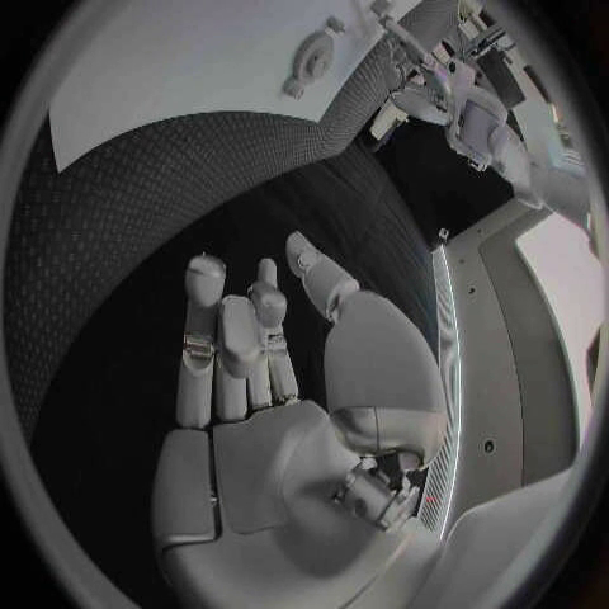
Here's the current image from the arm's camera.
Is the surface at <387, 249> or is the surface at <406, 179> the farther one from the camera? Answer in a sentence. Comparing the surface at <406, 179> and the surface at <387, 249>, the more distant object is the surface at <406, 179>.
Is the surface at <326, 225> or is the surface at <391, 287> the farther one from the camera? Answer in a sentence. Comparing the surface at <391, 287> and the surface at <326, 225>, the more distant object is the surface at <391, 287>.
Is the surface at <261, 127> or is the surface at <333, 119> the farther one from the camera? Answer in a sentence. Comparing the surface at <333, 119> and the surface at <261, 127>, the more distant object is the surface at <333, 119>.
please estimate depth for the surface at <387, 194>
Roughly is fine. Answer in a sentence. In this image, the depth of the surface at <387, 194> is roughly 1.9m.
